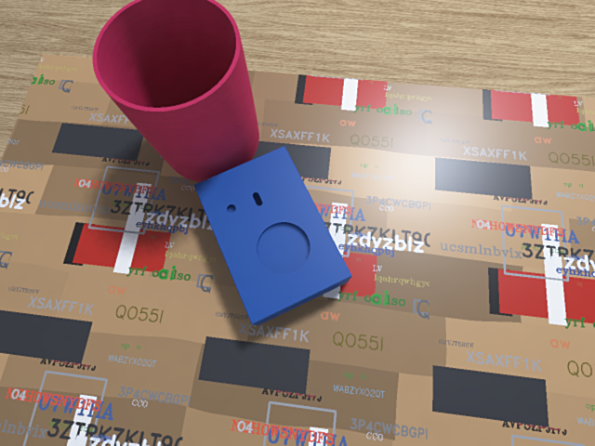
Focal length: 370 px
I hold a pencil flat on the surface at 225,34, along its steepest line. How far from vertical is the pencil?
0 deg

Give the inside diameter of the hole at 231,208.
0.3 inches

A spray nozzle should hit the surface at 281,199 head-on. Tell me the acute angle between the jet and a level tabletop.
90 deg

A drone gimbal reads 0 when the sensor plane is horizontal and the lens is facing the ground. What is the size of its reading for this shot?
17 deg

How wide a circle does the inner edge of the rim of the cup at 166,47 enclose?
3.5 inches

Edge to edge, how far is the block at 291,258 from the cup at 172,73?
0.3 inches

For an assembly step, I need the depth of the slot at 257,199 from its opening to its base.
0.4 inches

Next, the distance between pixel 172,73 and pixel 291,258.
7.3 inches

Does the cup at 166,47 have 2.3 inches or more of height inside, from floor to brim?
Yes

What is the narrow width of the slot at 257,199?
0.2 inches

